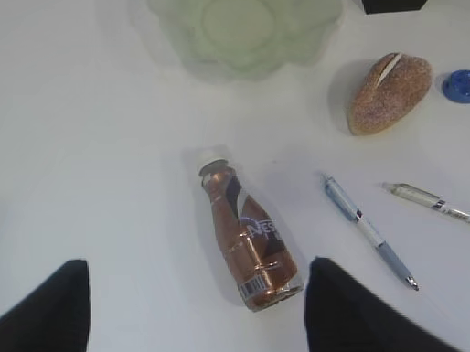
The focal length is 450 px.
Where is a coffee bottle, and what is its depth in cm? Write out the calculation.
Location: (260, 262)
Edge pixels: (215, 160), (277, 301)
Apparent size = sqrt((277 - 215)^2 + (301 - 160)^2) = 154 px
True size: about 14.8 cm
Depth = focal length * true size / apparent size = 450 * 14.8 / 154 = 43.2 cm
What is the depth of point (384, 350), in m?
0.077
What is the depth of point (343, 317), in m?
0.095
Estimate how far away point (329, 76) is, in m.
0.536
